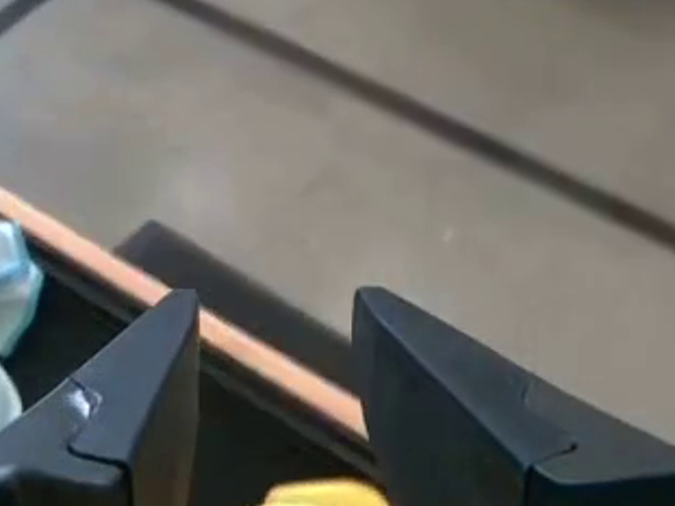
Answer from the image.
Q1. What distance is the point at (530, 342) from the camera at?
1. 1.03 meters 2. 0.71 meters 3. 2.22 meters 4. 1.51 meters
A1. 4

Q2. Is the point at (100, 3) nearer the camera than the point at (311, 298), or is it the reverse?
1. the point at (311, 298) 2. the point at (100, 3)
A2. 1

Q3. I want to know how far the point at (450, 157) is from the camera.
1. 1.13 meters 2. 1.74 meters
A3. 2

